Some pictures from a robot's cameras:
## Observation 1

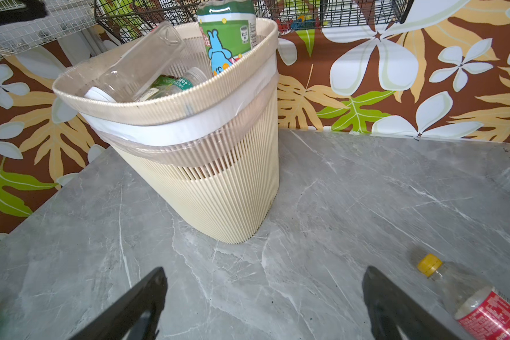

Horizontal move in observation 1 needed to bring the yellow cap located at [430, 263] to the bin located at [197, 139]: left.
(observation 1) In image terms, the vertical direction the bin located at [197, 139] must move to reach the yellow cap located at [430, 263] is down.
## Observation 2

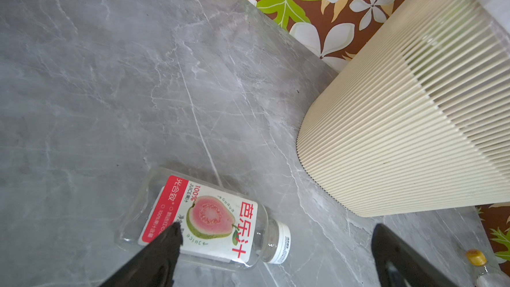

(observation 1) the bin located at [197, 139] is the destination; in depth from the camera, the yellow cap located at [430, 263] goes closer
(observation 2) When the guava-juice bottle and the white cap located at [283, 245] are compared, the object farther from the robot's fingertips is the white cap.
